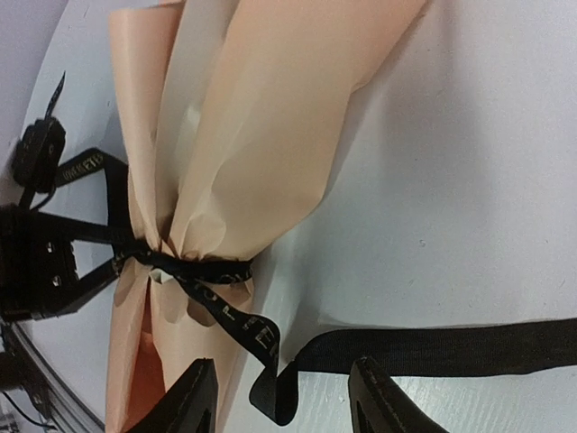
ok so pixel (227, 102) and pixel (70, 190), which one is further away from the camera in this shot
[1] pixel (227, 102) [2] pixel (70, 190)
[2] pixel (70, 190)

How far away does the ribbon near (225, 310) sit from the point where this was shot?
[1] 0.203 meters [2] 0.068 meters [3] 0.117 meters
[3] 0.117 meters

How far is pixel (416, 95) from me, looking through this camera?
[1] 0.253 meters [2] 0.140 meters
[2] 0.140 meters

